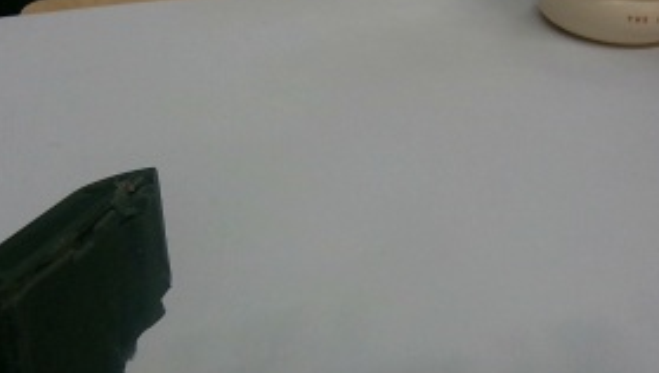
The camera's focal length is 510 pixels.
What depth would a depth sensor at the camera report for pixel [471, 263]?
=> 18.6 cm
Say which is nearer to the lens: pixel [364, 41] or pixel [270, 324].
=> Pixel [270, 324]
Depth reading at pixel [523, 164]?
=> 22.6 cm
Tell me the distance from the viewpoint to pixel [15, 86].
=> 30.2 cm
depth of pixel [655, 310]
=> 16.5 cm
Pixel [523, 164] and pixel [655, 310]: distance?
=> 8.3 cm
